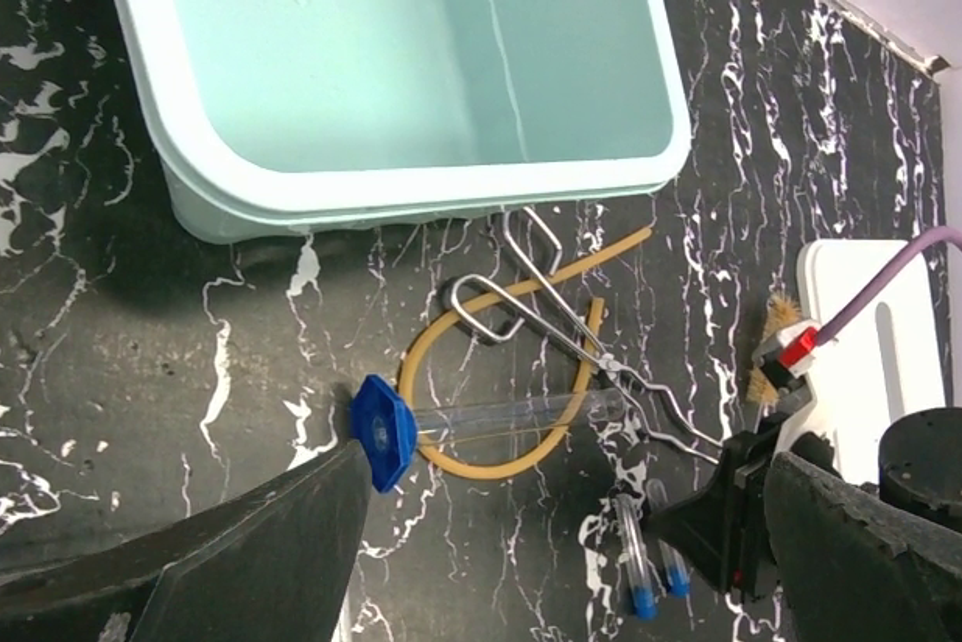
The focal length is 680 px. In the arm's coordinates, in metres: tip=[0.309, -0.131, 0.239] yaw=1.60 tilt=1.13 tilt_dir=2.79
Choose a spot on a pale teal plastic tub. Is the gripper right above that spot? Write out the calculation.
Pale teal plastic tub: pixel (347, 112)
Where the gripper would land: (279, 461)
Error right in the picture ~ 0.022 m
Error up in the picture ~ 0.182 m
Picture right, in the arm's axes = (cos(yaw), sin(yaw)) = (cos(1.60), sin(1.60)) = (-0.029, 1.000)
Picture up, in the arm's axes = (-sin(yaw), cos(yaw)) = (-1.000, -0.029)
Move = error right * picture right + error up * picture up = 0.022 * (-0.029, 1.000) + 0.182 * (-1.000, -0.029) = (-0.183, 0.017) m
Goal = tip + move = (0.309, -0.131) + (-0.183, 0.017) = (0.126, -0.114) m
Distance to move = sqrt((-0.183)**2 + 0.017**2) = 0.184 m
Lined up (within 0.02 m)? 0.184 >= 0.02, so no
